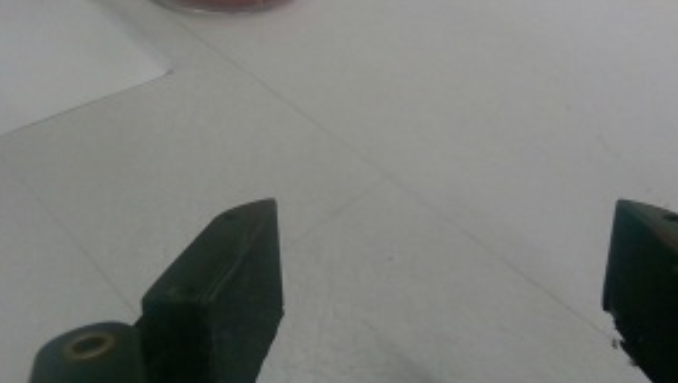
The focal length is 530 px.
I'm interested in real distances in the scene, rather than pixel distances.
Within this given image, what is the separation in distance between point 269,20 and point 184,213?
0.397 feet

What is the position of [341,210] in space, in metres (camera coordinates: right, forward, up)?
(0.001, 0.177, -0.007)

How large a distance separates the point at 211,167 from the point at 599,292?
5.38 inches

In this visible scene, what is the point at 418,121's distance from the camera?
0.212 metres

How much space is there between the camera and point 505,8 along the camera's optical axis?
0.283 metres

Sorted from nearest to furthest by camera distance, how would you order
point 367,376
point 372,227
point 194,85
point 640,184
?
point 367,376
point 372,227
point 640,184
point 194,85

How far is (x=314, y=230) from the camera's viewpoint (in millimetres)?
171

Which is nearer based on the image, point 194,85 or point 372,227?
point 372,227

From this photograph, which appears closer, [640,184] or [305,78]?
[640,184]

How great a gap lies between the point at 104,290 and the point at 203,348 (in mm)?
98

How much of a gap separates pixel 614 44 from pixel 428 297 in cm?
19.7

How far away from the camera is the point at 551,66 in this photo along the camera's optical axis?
248 mm

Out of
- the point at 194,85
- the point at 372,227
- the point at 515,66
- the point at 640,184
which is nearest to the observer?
the point at 372,227

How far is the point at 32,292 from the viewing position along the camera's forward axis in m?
0.151

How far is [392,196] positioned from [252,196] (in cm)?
4.8

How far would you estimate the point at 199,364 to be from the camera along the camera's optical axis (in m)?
0.067

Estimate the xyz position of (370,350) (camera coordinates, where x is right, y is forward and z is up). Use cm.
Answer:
(0.9, 14.3, -4.4)

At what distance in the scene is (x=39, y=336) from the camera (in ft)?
0.467

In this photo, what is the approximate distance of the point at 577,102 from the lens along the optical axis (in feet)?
0.749

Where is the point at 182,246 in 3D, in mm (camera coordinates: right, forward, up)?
(-47, 164, -17)

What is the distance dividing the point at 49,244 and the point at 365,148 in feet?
0.349

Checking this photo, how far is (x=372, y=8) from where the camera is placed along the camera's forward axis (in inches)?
10.65

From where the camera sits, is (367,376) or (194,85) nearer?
(367,376)
